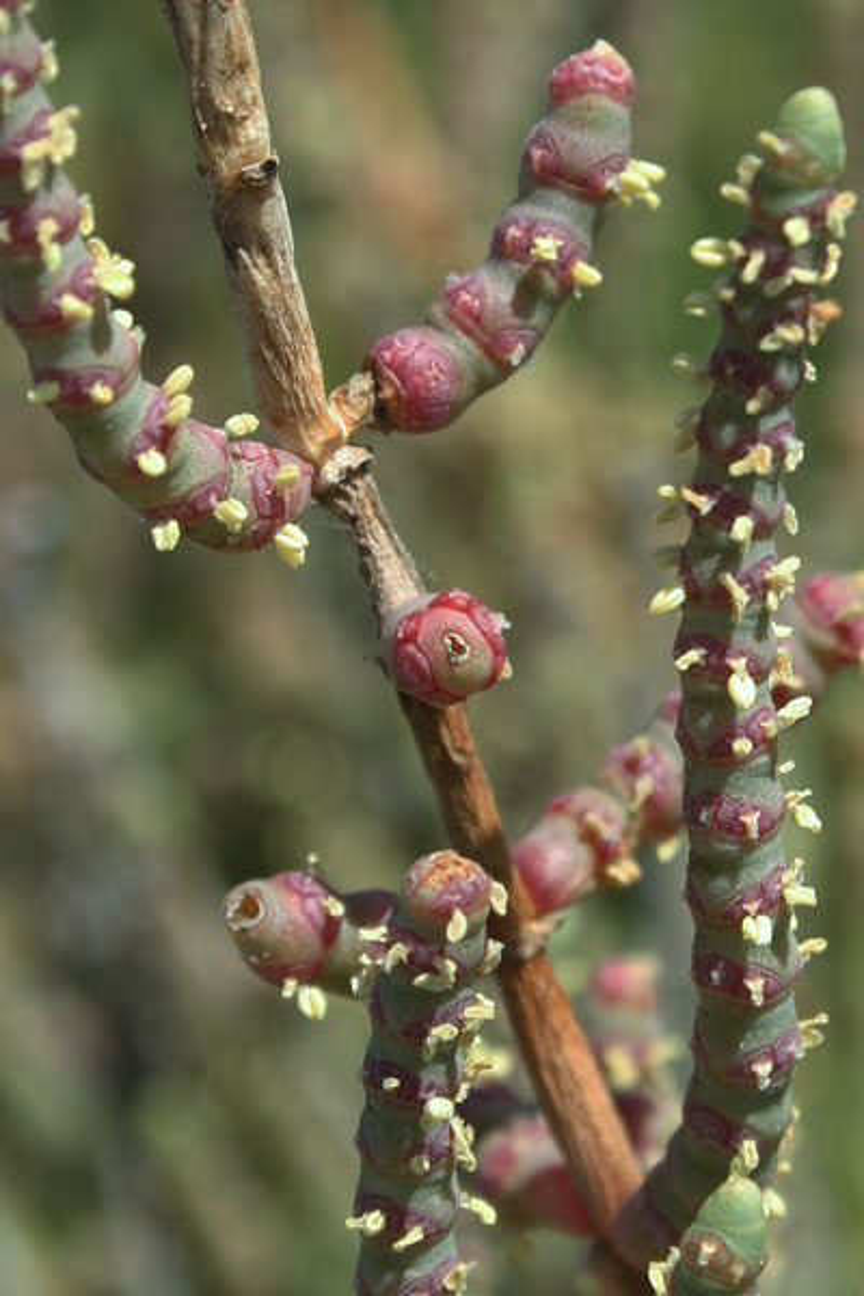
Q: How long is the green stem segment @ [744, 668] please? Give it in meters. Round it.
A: I'd guess 0.03 meters.
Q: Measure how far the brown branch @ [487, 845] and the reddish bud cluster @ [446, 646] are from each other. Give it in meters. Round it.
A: I'd say 0.01 meters.
